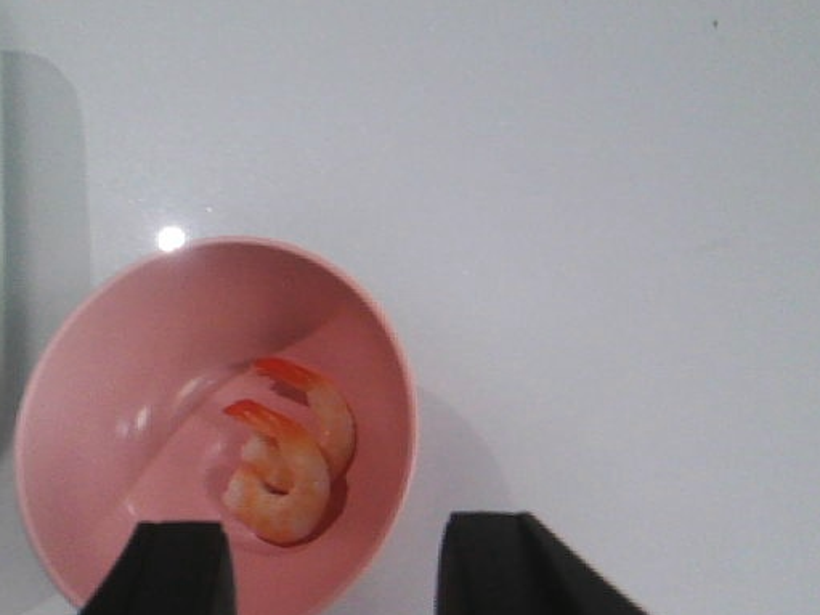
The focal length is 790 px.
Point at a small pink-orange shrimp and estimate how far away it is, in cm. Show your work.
Pixel: (337, 431)
Opposite edges: (282, 358), (350, 455)
Size in the image = √((350 - 282)² + (455 - 358)²) = 118 px
Real size ≈ 4.5 cm
Distance from the camera = focal length · real size / size in the image = 790 · 4.5 / 118 = 30.1 cm
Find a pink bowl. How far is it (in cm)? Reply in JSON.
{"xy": [125, 439], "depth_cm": 30.0}
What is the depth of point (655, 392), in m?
0.288
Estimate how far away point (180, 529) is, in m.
0.106
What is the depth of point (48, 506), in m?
0.264
